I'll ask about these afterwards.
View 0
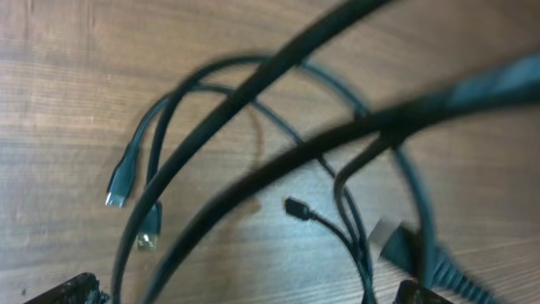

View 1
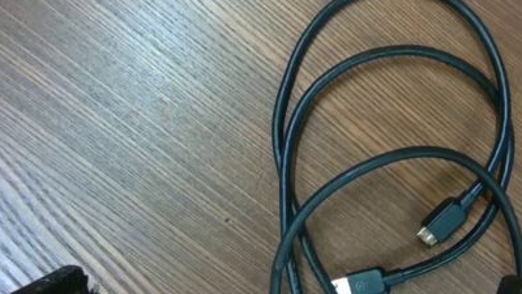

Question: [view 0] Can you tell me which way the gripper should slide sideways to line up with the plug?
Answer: Left

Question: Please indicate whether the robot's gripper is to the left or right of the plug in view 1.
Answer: Left

